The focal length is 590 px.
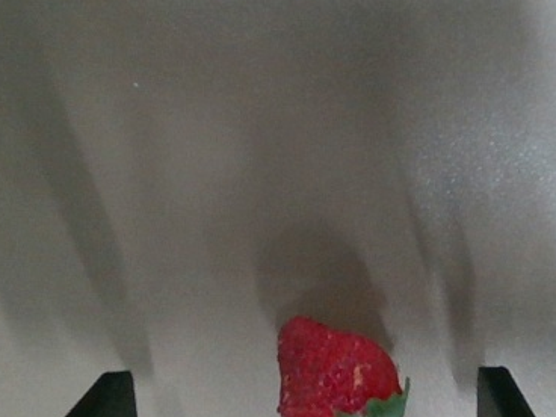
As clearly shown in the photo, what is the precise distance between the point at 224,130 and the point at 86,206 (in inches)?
1.65

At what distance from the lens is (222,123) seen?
145mm

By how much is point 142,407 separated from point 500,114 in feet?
0.403

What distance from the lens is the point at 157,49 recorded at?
0.144 metres

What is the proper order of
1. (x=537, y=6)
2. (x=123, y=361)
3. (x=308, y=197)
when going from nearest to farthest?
(x=537, y=6), (x=308, y=197), (x=123, y=361)

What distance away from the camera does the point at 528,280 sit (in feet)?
0.455

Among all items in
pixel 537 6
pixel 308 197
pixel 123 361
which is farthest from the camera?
pixel 123 361

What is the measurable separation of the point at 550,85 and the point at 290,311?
85 mm

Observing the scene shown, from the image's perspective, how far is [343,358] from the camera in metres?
0.132

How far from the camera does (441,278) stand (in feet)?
0.469

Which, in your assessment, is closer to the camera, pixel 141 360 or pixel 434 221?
pixel 434 221

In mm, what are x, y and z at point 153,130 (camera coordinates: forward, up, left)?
(149, 19, 30)

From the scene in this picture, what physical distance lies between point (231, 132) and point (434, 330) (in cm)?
7.1

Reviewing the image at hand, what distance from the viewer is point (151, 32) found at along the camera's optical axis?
14.3 cm

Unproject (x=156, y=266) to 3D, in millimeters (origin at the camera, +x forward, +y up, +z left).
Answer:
(157, -15, 31)

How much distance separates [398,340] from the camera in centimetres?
14.9

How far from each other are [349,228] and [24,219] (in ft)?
0.279

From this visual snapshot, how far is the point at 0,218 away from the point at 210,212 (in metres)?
0.057

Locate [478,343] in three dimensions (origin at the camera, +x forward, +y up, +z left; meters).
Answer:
(0.145, -0.034, -0.051)

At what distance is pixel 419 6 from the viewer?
5.11 inches

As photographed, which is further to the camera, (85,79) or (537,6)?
(85,79)

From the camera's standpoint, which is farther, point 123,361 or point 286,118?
point 123,361

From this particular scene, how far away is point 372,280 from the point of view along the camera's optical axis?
0.483ft
